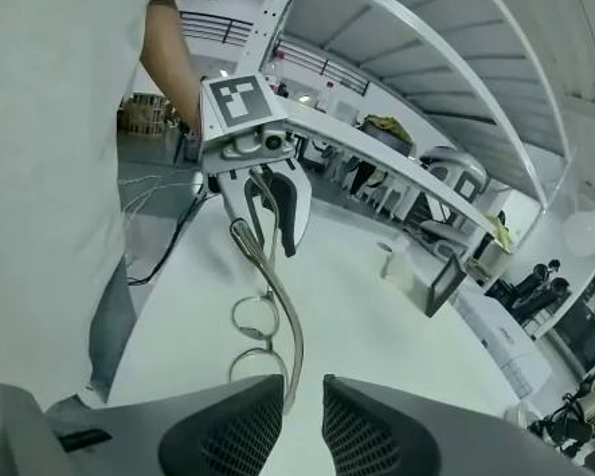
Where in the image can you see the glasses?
(261, 321)

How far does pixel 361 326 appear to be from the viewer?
0.254 meters

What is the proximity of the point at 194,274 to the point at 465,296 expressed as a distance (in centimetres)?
115.9

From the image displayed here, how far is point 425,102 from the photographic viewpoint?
0.960 meters

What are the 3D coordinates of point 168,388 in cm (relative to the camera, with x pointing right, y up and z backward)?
(-10.5, -11.4, -11.8)

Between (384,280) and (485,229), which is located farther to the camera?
(485,229)

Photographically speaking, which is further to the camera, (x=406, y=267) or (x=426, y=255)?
(x=426, y=255)

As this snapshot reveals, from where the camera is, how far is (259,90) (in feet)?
0.642

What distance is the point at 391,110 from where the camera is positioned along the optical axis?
12.992 ft

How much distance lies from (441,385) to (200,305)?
32.9 centimetres

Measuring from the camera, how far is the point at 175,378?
126mm

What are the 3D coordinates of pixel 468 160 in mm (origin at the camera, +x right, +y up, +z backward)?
(887, 450, -872)

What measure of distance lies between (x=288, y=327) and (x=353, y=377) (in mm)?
92

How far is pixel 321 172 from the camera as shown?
4819 mm

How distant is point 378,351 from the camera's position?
0.220 meters

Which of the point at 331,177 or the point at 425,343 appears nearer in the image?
the point at 425,343

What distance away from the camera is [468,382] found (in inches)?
8.05

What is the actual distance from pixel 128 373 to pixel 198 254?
18.1 centimetres
